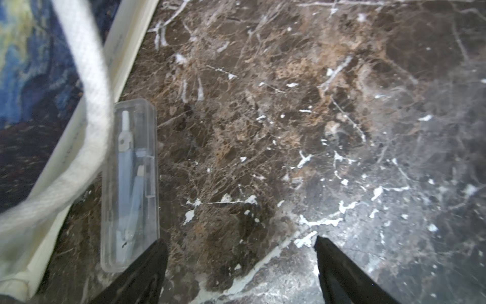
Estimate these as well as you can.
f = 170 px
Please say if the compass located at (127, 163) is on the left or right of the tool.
Left
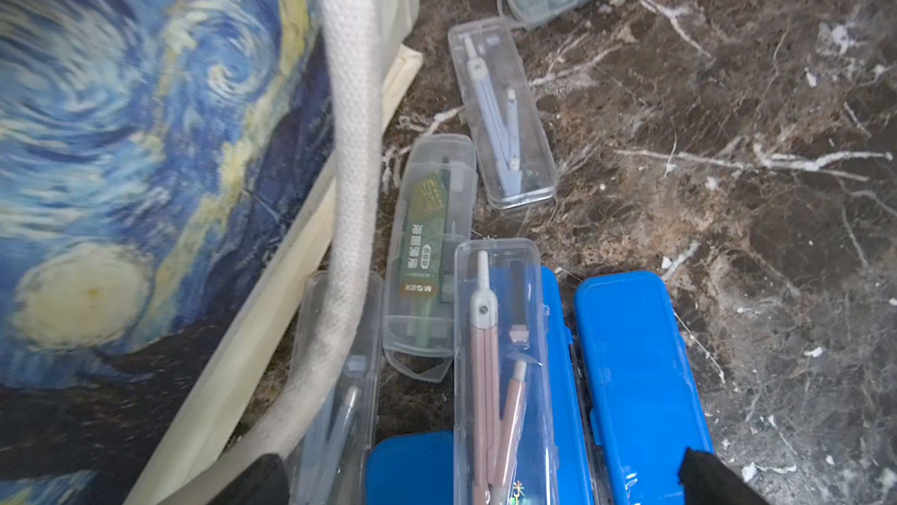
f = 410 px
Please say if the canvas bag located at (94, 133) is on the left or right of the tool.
Left
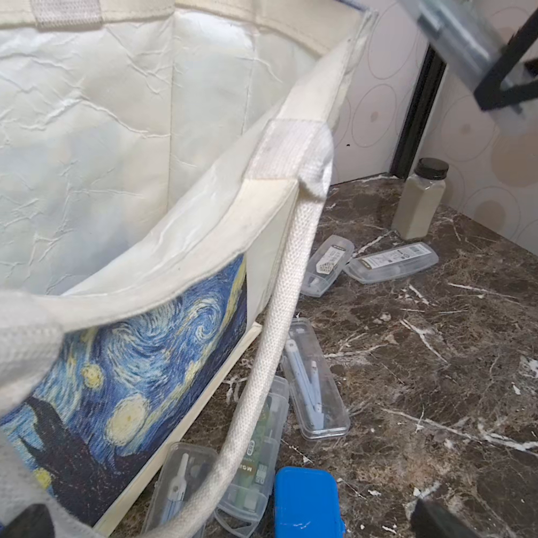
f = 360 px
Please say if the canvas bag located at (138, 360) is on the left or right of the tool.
Left
